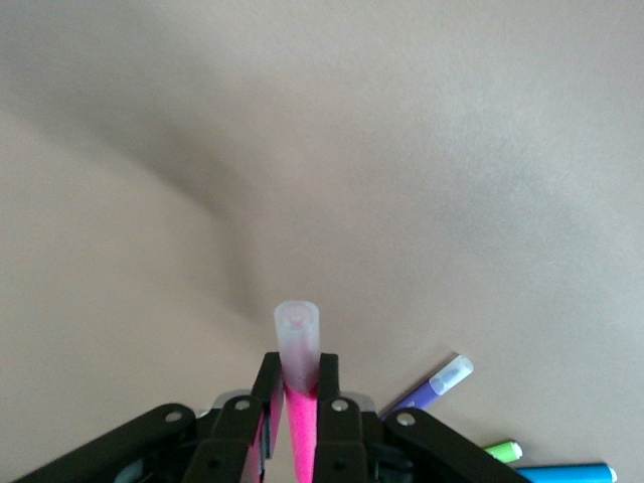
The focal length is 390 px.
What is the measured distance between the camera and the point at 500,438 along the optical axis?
0.370m

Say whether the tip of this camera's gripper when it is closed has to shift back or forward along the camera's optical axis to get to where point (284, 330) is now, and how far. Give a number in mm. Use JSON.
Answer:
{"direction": "back", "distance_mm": 30}

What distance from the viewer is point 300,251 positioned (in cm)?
25.7

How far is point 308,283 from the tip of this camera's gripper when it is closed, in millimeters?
112

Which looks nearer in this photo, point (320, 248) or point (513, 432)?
point (320, 248)

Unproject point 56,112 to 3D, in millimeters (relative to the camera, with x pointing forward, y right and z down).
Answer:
(209, -145, -72)

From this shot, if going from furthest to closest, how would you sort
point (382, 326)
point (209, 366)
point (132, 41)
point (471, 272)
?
point (209, 366) > point (382, 326) > point (471, 272) > point (132, 41)

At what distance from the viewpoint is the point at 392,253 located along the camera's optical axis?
10.13 inches

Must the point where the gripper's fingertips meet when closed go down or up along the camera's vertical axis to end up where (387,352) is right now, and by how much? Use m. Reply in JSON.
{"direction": "down", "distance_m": 0.022}

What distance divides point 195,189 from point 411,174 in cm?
12.8

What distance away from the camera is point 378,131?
214 mm

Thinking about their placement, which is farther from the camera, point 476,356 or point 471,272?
point 476,356

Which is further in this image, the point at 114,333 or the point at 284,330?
the point at 114,333

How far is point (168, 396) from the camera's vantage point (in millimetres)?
338

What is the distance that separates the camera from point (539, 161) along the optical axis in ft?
0.730

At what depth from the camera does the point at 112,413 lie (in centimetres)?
35.0

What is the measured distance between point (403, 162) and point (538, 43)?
8.6 centimetres

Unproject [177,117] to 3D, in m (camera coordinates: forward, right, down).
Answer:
(0.211, -0.080, -0.070)

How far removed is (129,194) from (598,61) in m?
0.267

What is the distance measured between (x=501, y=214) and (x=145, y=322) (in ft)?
0.855

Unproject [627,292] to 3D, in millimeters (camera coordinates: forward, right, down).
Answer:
(274, 214, 33)

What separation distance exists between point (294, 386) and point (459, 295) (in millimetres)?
167

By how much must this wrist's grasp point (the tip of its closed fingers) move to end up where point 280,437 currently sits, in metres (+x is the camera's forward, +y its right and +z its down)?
(0.205, -0.032, 0.120)

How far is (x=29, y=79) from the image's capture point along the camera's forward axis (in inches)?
7.91

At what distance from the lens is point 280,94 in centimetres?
20.4

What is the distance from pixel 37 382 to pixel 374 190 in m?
0.326

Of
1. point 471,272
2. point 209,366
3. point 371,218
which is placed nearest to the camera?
point 371,218
